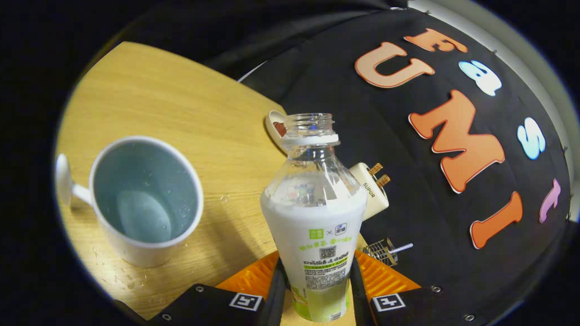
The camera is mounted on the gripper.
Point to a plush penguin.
I don't see the plush penguin anywhere in the frame.
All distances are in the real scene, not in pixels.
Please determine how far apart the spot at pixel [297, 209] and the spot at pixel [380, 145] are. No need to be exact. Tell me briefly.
Around 57 centimeters, point to point.
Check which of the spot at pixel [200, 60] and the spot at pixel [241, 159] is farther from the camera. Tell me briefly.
The spot at pixel [200, 60] is further.
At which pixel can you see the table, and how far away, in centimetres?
[181, 108], 30 centimeters
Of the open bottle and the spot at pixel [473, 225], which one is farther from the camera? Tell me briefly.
The spot at pixel [473, 225] lies farther out.
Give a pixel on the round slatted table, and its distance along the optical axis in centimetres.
I can't see the round slatted table here.
